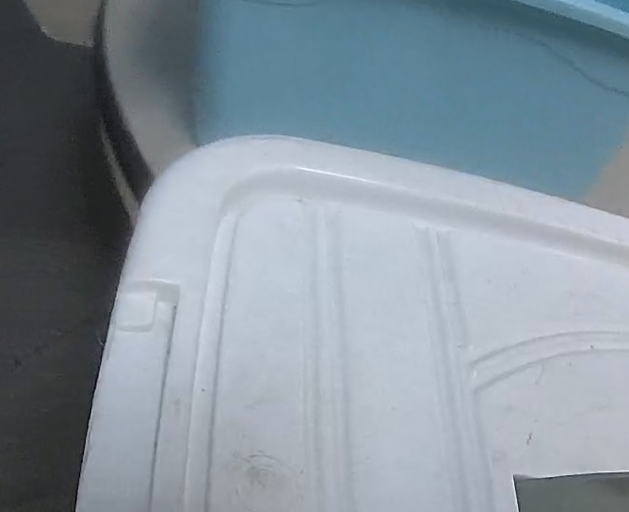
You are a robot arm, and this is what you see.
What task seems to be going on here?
It isn't clear, but it may involve handling a plastic lid near a container.
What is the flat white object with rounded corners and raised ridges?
It looks like a plastic lid.
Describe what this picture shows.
A white ridged plastic panel, likely a lid, fills much of the view, with a light blue plastic container behind it and a dark surface on the left.
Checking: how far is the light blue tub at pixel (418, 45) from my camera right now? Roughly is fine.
15 in.
